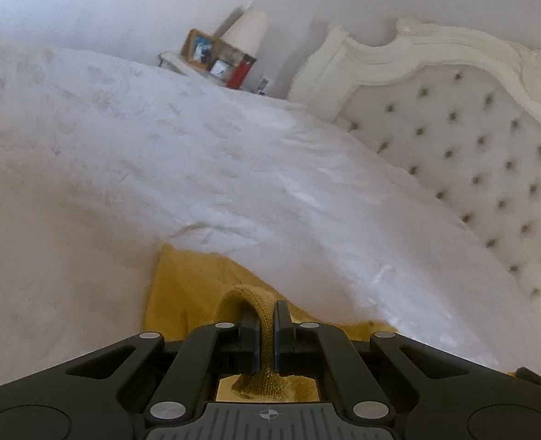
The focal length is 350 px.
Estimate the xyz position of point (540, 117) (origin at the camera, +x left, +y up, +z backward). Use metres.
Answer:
(-1.072, 0.420, -1.023)

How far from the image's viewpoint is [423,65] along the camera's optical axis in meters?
1.246

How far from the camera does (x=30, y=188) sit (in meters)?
0.289

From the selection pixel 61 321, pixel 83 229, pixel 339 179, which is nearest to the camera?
pixel 61 321

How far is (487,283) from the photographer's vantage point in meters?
0.926

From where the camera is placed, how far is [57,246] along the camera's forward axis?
0.265 m

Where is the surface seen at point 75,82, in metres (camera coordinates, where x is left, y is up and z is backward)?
(0.324, 0.232, -0.478)

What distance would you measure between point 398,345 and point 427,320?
59.2cm

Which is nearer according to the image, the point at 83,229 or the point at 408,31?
the point at 83,229

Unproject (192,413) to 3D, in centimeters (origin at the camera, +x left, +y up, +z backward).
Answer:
(1.6, -3.8, -6.0)

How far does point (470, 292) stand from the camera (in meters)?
0.843

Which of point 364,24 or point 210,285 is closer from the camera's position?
point 210,285

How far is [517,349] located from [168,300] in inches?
36.36

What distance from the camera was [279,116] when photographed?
105.9cm

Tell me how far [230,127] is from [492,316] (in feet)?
2.774

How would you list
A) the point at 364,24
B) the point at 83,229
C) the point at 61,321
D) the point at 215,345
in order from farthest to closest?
the point at 364,24 > the point at 83,229 > the point at 61,321 > the point at 215,345

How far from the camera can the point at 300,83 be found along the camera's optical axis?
1519 millimetres

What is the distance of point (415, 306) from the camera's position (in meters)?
0.613

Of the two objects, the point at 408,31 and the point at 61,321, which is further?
the point at 408,31

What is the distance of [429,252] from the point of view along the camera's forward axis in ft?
2.967

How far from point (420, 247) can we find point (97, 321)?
855mm

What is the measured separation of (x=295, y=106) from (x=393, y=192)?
518 millimetres

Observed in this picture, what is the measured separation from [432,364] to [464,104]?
1.426 metres
